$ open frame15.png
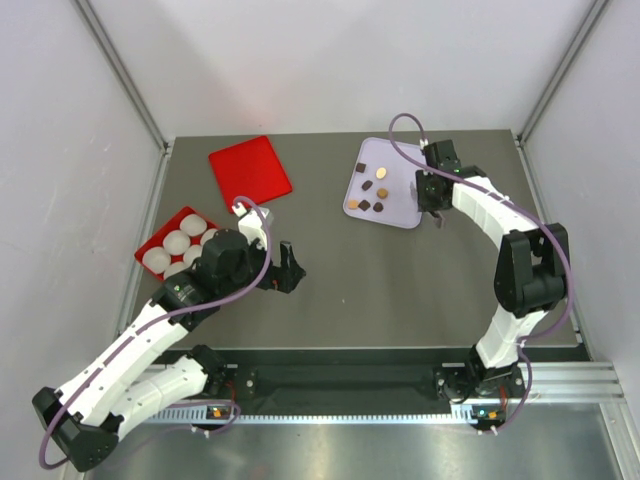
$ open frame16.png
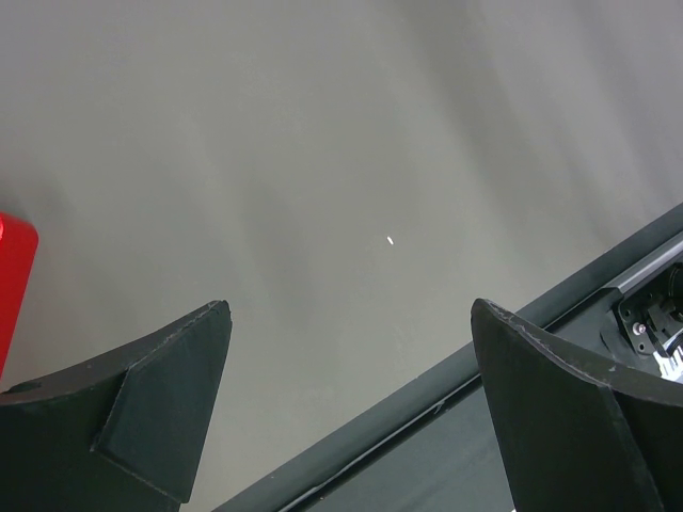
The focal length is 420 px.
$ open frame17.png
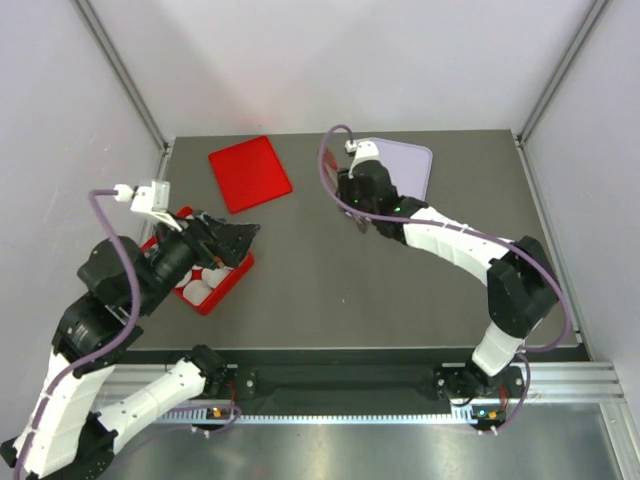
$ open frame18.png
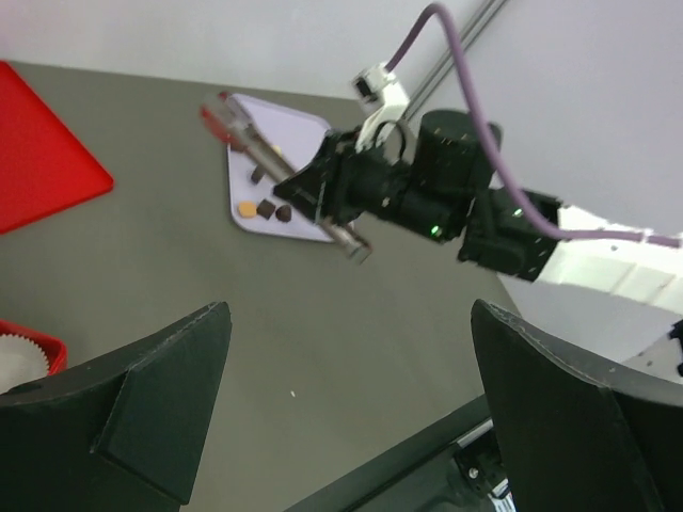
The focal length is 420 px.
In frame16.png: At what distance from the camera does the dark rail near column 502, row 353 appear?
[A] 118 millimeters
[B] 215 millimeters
A
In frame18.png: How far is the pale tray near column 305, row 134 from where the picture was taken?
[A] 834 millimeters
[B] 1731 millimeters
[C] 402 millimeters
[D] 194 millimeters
A
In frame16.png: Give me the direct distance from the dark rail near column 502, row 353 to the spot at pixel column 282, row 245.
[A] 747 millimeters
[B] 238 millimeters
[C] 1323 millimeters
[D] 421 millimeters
B
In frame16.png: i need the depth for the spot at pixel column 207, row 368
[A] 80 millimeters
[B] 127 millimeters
B
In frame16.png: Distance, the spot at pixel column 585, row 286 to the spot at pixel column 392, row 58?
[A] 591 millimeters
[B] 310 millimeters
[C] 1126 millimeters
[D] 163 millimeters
B
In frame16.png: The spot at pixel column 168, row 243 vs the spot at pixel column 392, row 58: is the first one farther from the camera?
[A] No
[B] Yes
A
